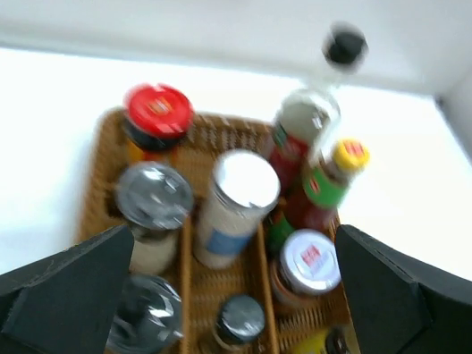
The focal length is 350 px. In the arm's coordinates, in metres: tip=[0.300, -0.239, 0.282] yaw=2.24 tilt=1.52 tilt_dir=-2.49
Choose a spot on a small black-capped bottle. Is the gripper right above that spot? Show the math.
Small black-capped bottle: at (237, 319)
Going straight down, the gripper lands at: (177, 327)
Offset right in the image ≈ 0.047 m
Offset up in the image ≈ 0.010 m
Image right, in the arm's axes = (cos(yaw), sin(yaw)) = (cos(2.24), sin(2.24)) = (-0.620, 0.784)
Image up, in the arm's axes = (-sin(yaw), cos(yaw)) = (-0.784, -0.620)
Move = offset right × image right + offset up × image up = 0.047 × (-0.620, 0.784) + 0.010 × (-0.784, -0.620) = (-0.037, 0.031) m
Goal = tip + move = (0.300, -0.239) + (-0.037, 0.031) = (0.263, -0.208) m
Length of the move = √((-0.037)² + 0.031²) = 0.048 m
Lined up (within 0.02 m)? 0.048 ≥ 0.02, so no
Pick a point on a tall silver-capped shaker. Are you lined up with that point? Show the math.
Tall silver-capped shaker: at (237, 198)
Going straight down, the gripper lands at: (177, 327)
Offset right in the image ≈ 0.033 m
Offset up in the image ≈ 0.096 m
Image right, in the arm's axes = (cos(yaw), sin(yaw)) = (cos(2.24), sin(2.24)) = (-0.620, 0.784)
Image up, in the arm's axes = (-sin(yaw), cos(yaw)) = (-0.784, -0.620)
Move = offset right × image right + offset up × image up = 0.033 × (-0.620, 0.784) + 0.096 × (-0.784, -0.620) = (-0.096, -0.034) m
Goal = tip + move = (0.300, -0.239) + (-0.096, -0.034) = (0.204, -0.273) m
Length of the move = √((-0.096)² + (-0.034)²) = 0.102 m
Lined up (within 0.02 m)? 0.102 ≥ 0.02, so no
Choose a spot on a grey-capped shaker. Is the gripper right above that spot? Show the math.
Grey-capped shaker: at (143, 315)
Going straight down, the gripper lands at: (177, 327)
Offset right in the image ≈ -0.027 m
Offset up in the image ≈ 0.005 m
Image right, in the arm's axes = (cos(yaw), sin(yaw)) = (cos(2.24), sin(2.24)) = (-0.620, 0.784)
Image up, in the arm's axes = (-sin(yaw), cos(yaw)) = (-0.784, -0.620)
Move = offset right × image right + offset up × image up = -0.027 × (-0.620, 0.784) + 0.005 × (-0.784, -0.620) = (0.013, -0.024) m
Goal = tip + move = (0.300, -0.239) + (0.013, -0.024) = (0.313, -0.263) m
Length of the move = √(0.013² + (-0.024)²) = 0.027 m
Lined up (within 0.02 m)? 0.027 ≥ 0.02, so no
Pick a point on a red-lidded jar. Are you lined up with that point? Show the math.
Red-lidded jar: at (156, 109)
Going straight down, the gripper lands at: (177, 327)
Offset right in the image ≈ -0.048 m
Offset up in the image ≈ 0.196 m
Image right, in the arm's axes = (cos(yaw), sin(yaw)) = (cos(2.24), sin(2.24)) = (-0.620, 0.784)
Image up, in the arm's axes = (-sin(yaw), cos(yaw)) = (-0.784, -0.620)
Move = offset right × image right + offset up × image up = -0.048 × (-0.620, 0.784) + 0.196 × (-0.784, -0.620) = (-0.124, -0.159) m
Goal = tip + move = (0.300, -0.239) + (-0.124, -0.159) = (0.176, -0.398) m
Length of the move = √((-0.124)² + (-0.159)²) = 0.202 m
Lined up (within 0.02 m)? 0.202 ≥ 0.02, so no
